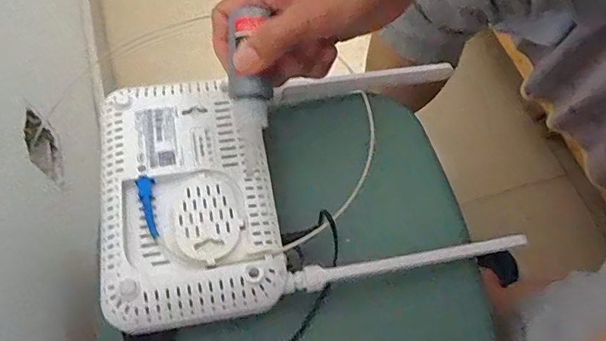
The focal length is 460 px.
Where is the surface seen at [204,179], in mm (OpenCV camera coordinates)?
(-70, 6, 320)

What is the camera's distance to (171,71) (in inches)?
46.96

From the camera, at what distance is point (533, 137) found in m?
0.896

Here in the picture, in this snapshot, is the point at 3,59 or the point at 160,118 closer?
the point at 160,118

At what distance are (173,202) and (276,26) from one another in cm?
13.7

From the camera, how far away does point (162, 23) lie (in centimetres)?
116.3

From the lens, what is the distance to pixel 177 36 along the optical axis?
3.889 feet

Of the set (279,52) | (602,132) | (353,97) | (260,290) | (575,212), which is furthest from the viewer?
(575,212)

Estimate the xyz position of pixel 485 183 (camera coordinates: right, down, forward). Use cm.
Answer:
(34.8, 2.4, 89.0)

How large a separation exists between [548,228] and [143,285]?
770mm

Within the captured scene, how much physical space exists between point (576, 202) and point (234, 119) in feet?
2.449

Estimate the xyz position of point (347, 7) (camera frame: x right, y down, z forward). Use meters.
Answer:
(0.026, -0.095, 0.265)

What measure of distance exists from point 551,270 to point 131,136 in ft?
2.445

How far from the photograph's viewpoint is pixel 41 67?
3.982ft

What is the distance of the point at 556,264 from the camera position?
2.631ft

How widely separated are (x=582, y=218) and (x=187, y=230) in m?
0.774

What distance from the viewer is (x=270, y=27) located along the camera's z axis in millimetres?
266

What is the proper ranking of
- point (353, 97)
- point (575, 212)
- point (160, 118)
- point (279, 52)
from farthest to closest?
point (575, 212) → point (353, 97) → point (160, 118) → point (279, 52)

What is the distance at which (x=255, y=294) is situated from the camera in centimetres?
29.5

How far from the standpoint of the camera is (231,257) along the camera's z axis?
0.299 meters

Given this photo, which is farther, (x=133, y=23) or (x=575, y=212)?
(x=133, y=23)

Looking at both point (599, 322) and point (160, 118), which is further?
point (160, 118)

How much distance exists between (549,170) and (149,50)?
959 millimetres
